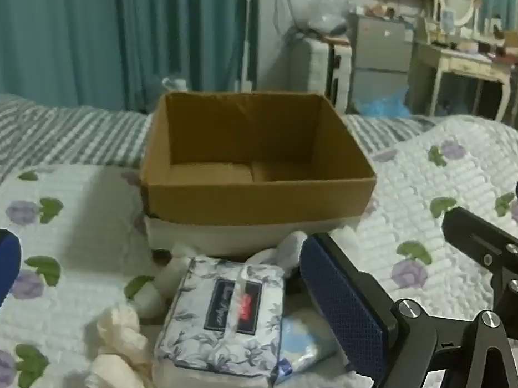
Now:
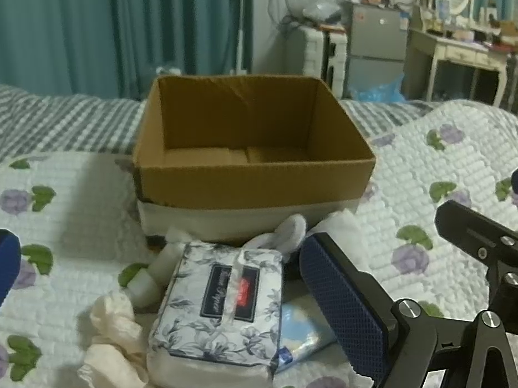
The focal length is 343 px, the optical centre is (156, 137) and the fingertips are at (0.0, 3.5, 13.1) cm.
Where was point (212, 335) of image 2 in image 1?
[215, 347]
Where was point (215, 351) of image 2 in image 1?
[218, 362]
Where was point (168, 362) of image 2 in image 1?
[172, 372]
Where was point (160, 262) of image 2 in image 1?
[165, 275]
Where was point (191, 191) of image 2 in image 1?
[197, 209]
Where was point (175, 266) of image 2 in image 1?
[180, 280]
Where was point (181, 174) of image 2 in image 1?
[187, 191]
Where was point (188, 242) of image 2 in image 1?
[193, 257]
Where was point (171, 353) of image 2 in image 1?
[175, 364]
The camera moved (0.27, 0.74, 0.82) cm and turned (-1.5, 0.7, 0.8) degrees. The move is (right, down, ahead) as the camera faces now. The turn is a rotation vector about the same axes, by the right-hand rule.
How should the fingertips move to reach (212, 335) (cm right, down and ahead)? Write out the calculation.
Same point in image 1: (215, 347)
Lens distortion: too large to triangulate
Depth by eye ≈ 18.5 cm
Right of the camera ≈ 3.5 cm
Down from the camera ≈ 12.3 cm
From the fingertips = (right, down, depth) - fingertips = (3.5, 12.3, 18.5) - (0.0, 3.5, 13.1) = (3.5, 8.8, 5.4) cm
Is that point where the fingertips would close? no
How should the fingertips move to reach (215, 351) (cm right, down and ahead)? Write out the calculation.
Same point in image 1: (218, 362)
Lens distortion: too large to triangulate
Depth by eye ≈ 17.6 cm
Right of the camera ≈ 3.6 cm
Down from the camera ≈ 12.9 cm
From the fingertips = (right, down, depth) - fingertips = (3.6, 12.9, 17.6) - (0.0, 3.5, 13.1) = (3.6, 9.4, 4.5) cm
Is that point where the fingertips would close? no
